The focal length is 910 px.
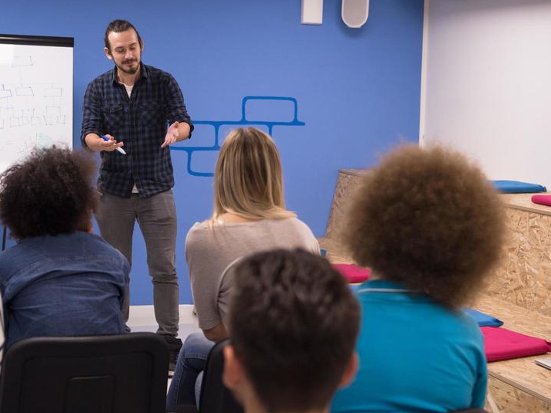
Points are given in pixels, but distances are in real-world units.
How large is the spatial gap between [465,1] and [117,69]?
250 centimetres

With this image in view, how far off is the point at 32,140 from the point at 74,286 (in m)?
3.21

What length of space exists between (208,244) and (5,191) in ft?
1.95

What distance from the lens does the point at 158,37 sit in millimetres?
5839

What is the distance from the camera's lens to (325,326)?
102 cm

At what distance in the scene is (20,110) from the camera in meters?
5.35

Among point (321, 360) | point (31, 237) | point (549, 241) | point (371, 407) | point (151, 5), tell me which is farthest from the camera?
point (151, 5)

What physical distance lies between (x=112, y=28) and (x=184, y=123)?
0.62 meters

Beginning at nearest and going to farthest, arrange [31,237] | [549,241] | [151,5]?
1. [31,237]
2. [549,241]
3. [151,5]

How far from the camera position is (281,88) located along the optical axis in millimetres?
6159

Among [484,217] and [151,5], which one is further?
[151,5]

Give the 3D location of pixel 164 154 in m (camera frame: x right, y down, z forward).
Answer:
(-0.59, -0.27, 4.79)

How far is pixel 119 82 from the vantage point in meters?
4.81

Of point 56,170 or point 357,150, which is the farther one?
point 357,150

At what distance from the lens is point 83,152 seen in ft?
8.93

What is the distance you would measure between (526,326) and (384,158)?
7.49 ft

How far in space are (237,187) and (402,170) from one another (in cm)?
94

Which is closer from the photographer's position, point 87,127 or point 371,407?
point 371,407

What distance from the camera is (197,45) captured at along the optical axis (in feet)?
19.5

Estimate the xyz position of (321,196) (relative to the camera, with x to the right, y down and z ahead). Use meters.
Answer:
(0.31, -0.07, 6.33)

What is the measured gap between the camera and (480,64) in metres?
5.88

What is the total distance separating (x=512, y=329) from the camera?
3.94 meters

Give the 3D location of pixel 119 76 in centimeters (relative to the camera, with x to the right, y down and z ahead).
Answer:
(-83, -69, 478)
